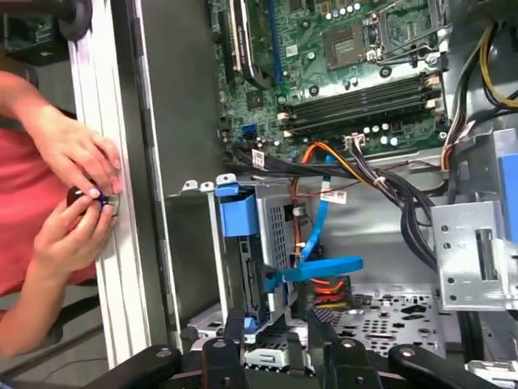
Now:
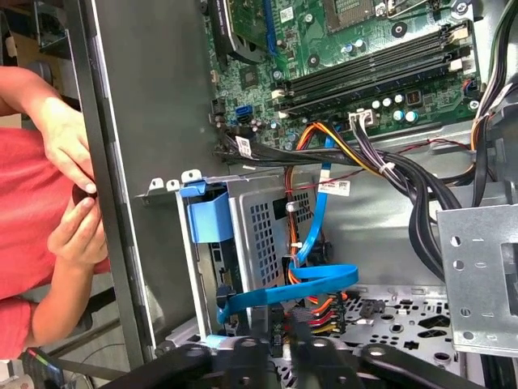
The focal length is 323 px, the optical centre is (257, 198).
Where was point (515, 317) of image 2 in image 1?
[486, 281]
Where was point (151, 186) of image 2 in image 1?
[184, 187]
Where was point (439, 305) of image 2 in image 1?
[415, 297]
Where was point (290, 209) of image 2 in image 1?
[296, 213]
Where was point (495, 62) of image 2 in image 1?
[458, 105]
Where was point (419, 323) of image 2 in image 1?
[402, 311]
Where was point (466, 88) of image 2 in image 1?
[437, 122]
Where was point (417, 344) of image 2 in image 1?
[403, 325]
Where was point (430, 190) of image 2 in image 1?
[414, 200]
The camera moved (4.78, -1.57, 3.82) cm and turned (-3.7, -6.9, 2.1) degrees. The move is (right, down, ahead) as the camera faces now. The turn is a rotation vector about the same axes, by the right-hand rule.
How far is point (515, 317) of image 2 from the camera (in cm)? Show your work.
In image 1: (486, 281)
Lens distortion: small
Without the rotation = (486, 281) rotated by (3.7, 6.9, -2.1) degrees = (549, 256)
Shift in y = 256 - 317 = -61 px
Pixels from centre = 256 - 198 = 58 px
Depth = (focal length * move down - pixels from centre * move ahead) / shift = (323 * (-1.57) - 58 * 3.82) / (-61) = (-507.11 - 221.56) / (-61) = -728.67 / (-61) = 11.9 cm
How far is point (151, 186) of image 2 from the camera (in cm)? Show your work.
In image 1: (184, 187)
Lens distortion: small
Without the rotation = (184, 187) rotated by (3.7, 6.9, -2.1) degrees = (223, 168)
Shift in x = 223 - 151 = 72 px
Pixels from centre = 223 - 257 = -34 px
Depth = (focal length * move right - pixels from centre * move ahead) / shift = (323 * 4.78 - (-34) * 3.82) / 72 = (1543.94 - (-129.88)) / 72 = 1673.82 / 72 = 23.2 cm
